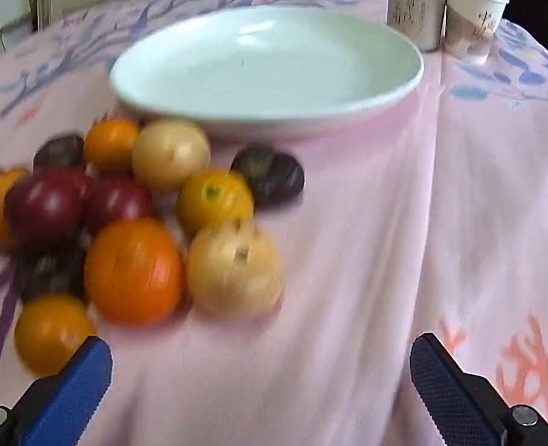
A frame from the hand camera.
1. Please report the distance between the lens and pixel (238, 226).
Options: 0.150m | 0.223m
0.150m
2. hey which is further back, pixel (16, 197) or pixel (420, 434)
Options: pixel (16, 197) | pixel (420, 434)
pixel (16, 197)
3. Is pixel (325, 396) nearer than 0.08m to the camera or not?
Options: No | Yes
No
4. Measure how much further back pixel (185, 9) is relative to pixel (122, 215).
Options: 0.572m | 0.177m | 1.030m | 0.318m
0.318m
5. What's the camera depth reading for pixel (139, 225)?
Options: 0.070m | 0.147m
0.147m
